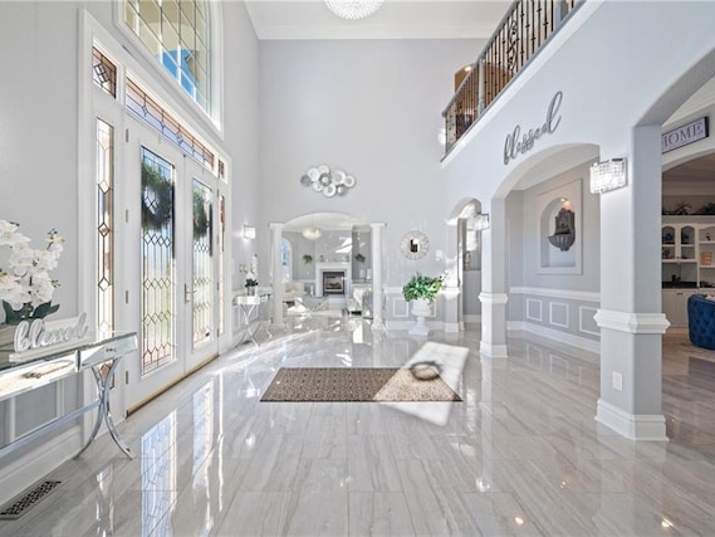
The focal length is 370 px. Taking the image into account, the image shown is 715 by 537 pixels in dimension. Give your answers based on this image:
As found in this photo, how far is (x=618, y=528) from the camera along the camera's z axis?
1790 mm

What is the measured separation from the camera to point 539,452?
2.52 m

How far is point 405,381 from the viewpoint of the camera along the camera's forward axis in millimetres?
4056

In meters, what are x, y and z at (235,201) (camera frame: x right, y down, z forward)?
(-2.00, -1.09, 5.99)

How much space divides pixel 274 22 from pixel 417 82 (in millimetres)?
3123

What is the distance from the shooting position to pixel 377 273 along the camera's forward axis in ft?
25.7

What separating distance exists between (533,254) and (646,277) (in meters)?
4.88

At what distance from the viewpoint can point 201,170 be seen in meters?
4.60

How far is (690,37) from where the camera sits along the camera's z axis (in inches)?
86.8

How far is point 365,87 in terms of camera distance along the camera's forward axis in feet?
25.5

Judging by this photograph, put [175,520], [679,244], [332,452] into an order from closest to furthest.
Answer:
1. [175,520]
2. [332,452]
3. [679,244]

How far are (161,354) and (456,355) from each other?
150 inches

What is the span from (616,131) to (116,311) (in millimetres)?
4041

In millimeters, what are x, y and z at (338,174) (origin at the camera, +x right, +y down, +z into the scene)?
(-406, -1945, 7689)

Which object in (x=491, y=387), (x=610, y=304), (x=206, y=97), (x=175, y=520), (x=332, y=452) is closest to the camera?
(x=175, y=520)

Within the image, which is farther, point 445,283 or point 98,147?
point 445,283

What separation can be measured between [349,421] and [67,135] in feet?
9.36

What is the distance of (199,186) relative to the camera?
4.58 meters

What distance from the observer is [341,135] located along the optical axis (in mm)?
7727

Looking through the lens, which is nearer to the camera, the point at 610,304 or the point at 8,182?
the point at 8,182

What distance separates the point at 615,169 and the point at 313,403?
10.0 ft

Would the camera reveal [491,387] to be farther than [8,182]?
Yes

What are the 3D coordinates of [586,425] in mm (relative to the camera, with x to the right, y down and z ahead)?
(1753, 1210, 2958)
